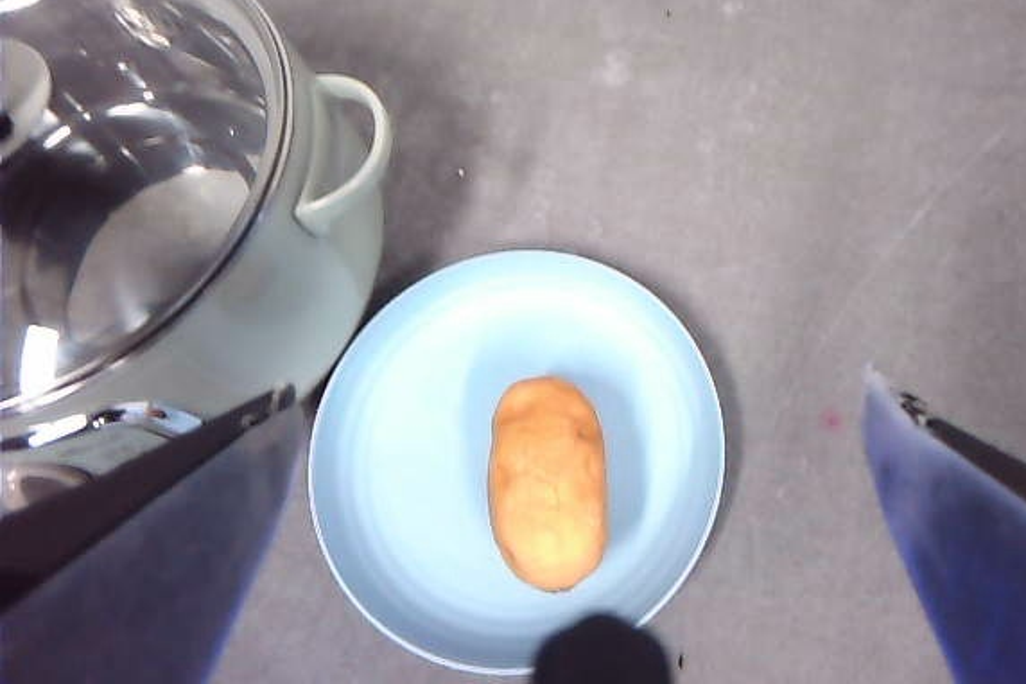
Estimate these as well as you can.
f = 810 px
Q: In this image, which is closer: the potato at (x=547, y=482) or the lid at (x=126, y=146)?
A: potato
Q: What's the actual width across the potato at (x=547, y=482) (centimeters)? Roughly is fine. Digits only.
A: 5
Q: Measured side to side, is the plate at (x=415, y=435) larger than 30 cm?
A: nope
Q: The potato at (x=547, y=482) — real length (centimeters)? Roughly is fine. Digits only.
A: 9
